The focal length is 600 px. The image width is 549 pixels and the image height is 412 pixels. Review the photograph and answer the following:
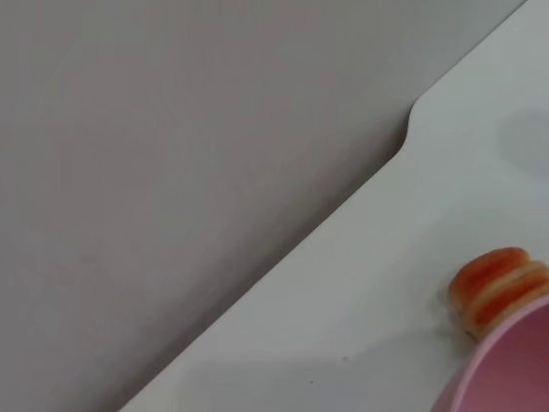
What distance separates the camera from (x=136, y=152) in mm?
300

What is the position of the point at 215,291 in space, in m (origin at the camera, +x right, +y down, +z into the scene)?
(-0.041, 0.060, 0.423)

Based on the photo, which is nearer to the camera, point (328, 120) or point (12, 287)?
point (12, 287)

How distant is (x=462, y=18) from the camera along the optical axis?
0.466 metres

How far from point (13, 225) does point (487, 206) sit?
0.970 feet

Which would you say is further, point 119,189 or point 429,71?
point 429,71

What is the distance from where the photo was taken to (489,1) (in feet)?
1.585

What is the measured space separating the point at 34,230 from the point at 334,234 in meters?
0.206

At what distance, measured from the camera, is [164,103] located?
0.969 feet

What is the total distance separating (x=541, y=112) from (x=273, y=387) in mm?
281

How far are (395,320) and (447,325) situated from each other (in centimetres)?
3.0

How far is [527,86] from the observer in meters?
0.470

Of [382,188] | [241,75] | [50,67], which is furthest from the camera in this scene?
[382,188]

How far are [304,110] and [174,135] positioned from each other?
0.103m

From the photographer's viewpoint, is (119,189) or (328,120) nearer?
(119,189)

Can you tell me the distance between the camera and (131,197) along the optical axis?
31.5 centimetres

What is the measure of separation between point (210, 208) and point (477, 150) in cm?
20.4

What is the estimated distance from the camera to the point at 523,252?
35.8cm

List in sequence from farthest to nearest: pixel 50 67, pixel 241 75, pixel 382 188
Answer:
pixel 382 188 > pixel 241 75 > pixel 50 67

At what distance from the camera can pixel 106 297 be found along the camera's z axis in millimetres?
344

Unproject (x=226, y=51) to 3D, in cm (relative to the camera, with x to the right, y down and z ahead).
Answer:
(-2.4, -7.8, 30.7)

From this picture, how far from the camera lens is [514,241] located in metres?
0.393

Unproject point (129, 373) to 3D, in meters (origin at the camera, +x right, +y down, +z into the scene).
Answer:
(-0.096, 0.112, 0.402)
